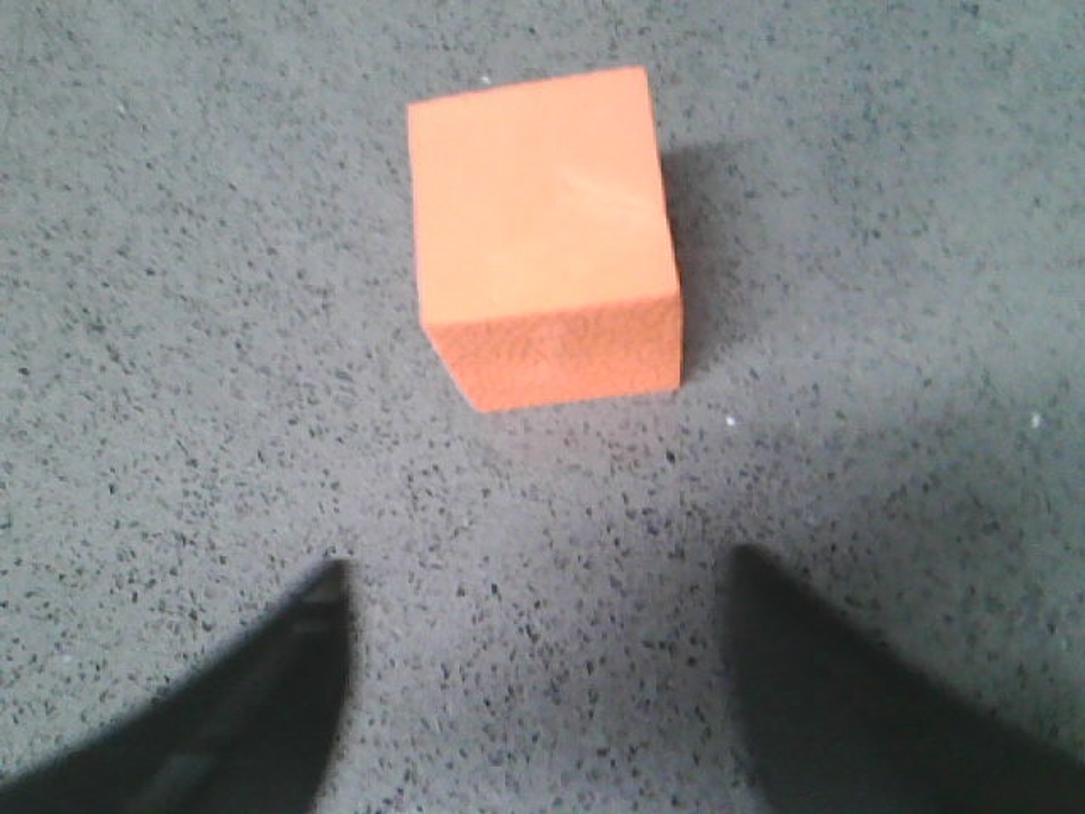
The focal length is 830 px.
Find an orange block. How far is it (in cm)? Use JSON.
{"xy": [551, 297], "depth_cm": 18.5}
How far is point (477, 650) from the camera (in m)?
0.218
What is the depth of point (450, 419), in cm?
24.3
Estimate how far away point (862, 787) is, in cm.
10.2
